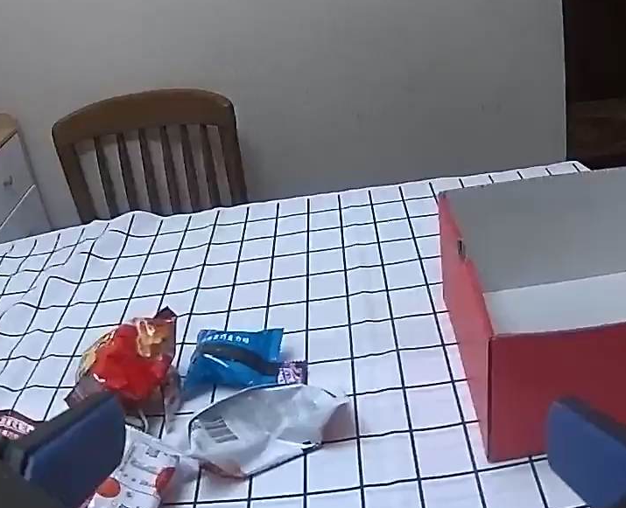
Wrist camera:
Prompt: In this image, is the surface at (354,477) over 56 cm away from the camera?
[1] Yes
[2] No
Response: [2]

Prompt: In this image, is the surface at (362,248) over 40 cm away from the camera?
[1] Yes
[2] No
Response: [1]

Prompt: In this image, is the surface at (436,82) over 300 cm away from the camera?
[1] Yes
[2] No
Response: [2]

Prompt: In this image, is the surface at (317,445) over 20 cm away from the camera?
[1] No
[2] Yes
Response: [2]

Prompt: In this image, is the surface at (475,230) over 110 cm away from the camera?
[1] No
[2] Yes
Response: [1]

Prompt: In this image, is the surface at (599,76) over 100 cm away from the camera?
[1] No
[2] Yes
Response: [2]

